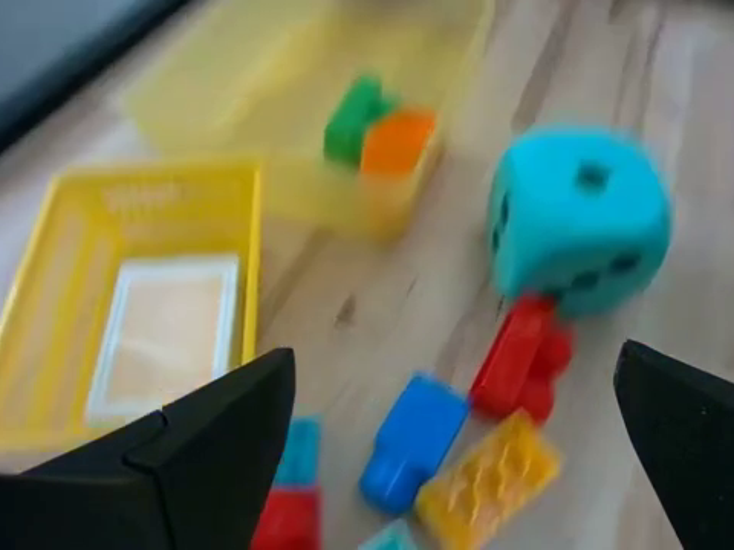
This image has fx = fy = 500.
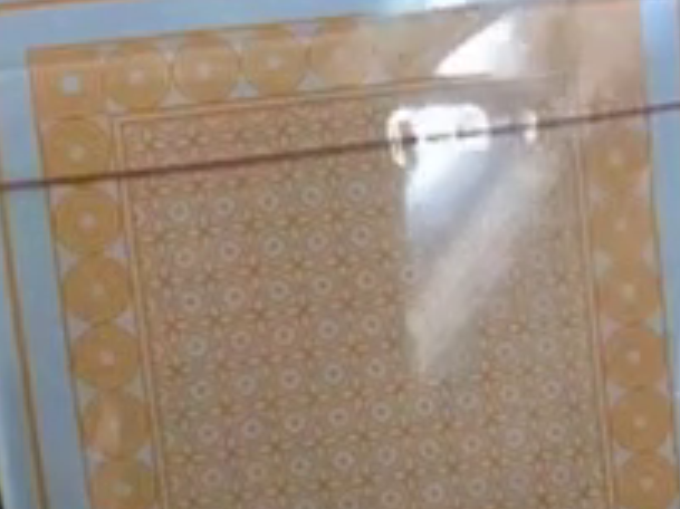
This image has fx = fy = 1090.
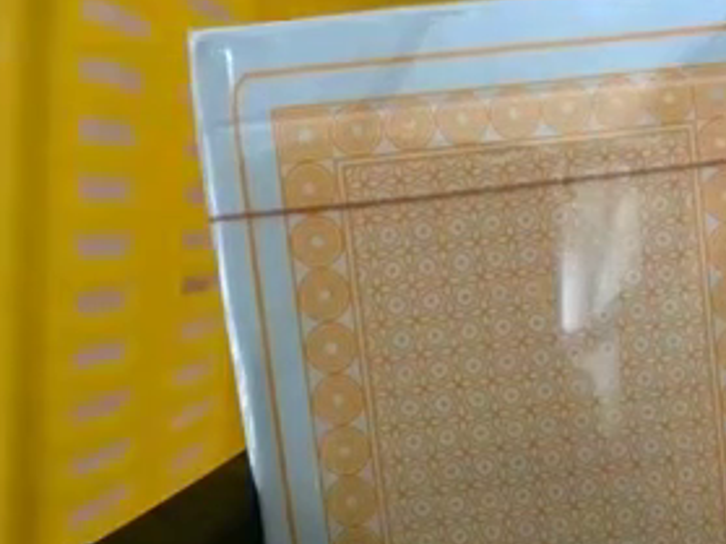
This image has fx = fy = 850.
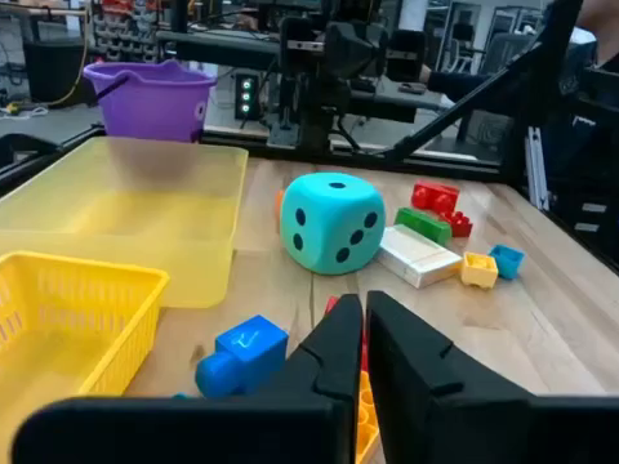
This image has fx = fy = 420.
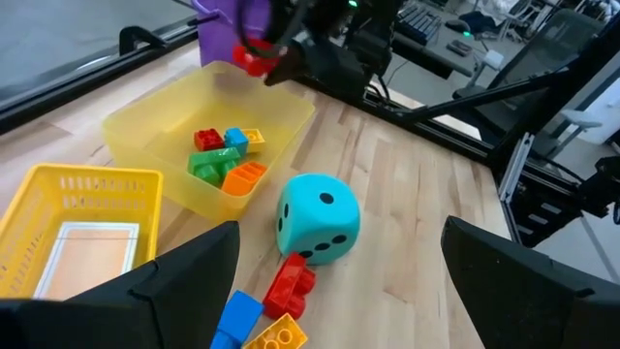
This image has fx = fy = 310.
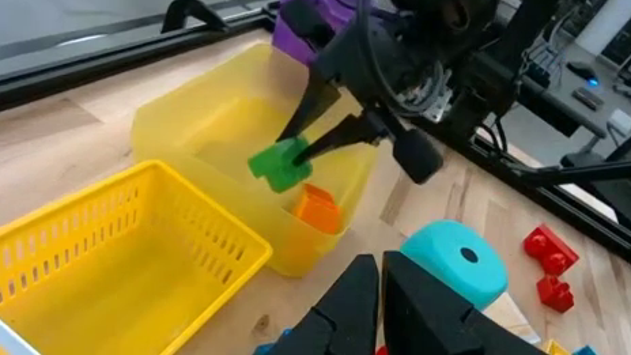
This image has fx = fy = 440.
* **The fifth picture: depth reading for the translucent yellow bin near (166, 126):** 46.4 centimeters
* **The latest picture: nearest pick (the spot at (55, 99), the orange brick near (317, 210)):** the orange brick near (317, 210)
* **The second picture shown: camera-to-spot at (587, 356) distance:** 8.7 centimeters
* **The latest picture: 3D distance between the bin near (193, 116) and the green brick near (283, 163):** 12.2 centimeters
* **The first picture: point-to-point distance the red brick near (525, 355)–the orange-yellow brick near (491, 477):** 6.2 centimeters
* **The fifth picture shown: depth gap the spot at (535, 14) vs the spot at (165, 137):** 343.0 centimeters
